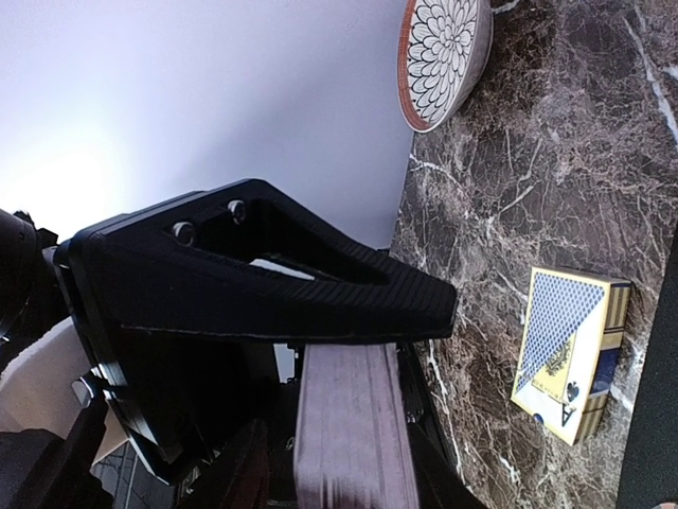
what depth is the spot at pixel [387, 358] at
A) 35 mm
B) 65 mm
B
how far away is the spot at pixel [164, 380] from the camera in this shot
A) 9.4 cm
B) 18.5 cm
A
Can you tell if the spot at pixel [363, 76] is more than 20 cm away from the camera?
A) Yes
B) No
A
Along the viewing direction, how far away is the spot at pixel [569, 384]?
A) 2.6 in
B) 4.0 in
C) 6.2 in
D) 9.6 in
C
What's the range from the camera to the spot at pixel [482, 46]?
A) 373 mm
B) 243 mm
B
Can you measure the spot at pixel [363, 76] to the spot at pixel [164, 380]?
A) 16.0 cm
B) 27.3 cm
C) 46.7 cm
C
